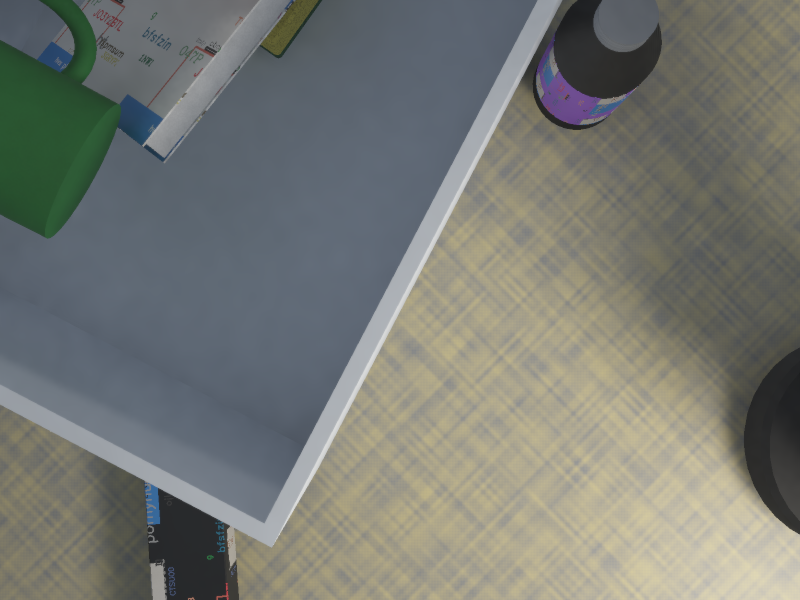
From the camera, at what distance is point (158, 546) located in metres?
0.56

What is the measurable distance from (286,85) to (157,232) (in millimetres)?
125

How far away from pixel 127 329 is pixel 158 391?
0.275ft

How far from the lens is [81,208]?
59.8 centimetres

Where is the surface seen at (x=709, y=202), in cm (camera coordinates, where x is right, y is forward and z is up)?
(19.9, 60.0, 6.3)

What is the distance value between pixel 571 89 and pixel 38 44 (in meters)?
0.34

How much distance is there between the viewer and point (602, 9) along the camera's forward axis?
0.46m

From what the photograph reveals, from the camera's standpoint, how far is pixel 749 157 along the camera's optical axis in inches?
23.67

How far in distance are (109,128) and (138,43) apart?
0.07 meters

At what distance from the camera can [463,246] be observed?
60.0 cm

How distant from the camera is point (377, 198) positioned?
1.961 ft

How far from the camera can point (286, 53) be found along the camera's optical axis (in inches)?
23.64

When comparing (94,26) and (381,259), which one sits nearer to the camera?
(94,26)

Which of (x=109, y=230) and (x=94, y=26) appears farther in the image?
(x=109, y=230)

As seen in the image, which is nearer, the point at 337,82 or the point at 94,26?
the point at 94,26

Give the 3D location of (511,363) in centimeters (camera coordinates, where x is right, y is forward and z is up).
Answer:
(7.1, 59.8, -4.1)

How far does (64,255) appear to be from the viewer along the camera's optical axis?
59.7 cm

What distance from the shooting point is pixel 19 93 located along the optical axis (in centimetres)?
40.0

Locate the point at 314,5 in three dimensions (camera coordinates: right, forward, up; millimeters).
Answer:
(-54, 592, 186)

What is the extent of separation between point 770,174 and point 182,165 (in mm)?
377

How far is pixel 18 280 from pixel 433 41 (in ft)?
1.00
